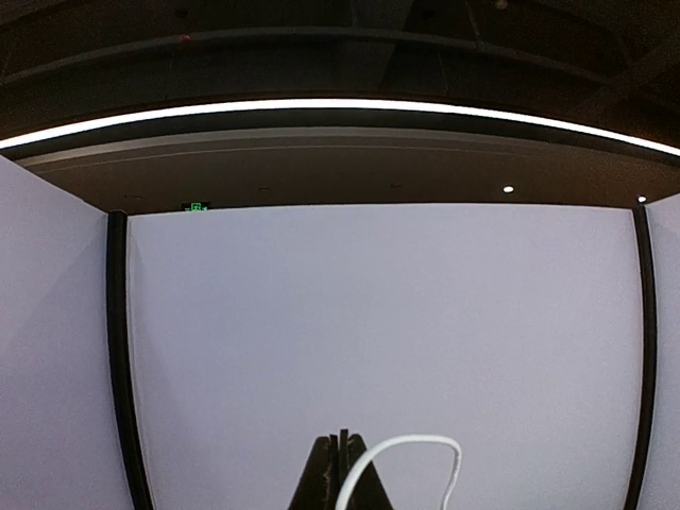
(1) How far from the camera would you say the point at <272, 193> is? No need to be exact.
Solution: ~3.2m
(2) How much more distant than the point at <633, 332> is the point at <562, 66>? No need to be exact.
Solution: ~1.4m
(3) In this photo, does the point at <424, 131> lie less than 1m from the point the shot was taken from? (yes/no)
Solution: no
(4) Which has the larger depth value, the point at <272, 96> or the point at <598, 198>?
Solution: the point at <598, 198>
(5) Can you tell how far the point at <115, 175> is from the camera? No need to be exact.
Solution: ~2.7m
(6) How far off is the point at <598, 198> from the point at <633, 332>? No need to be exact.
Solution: ~3.4m
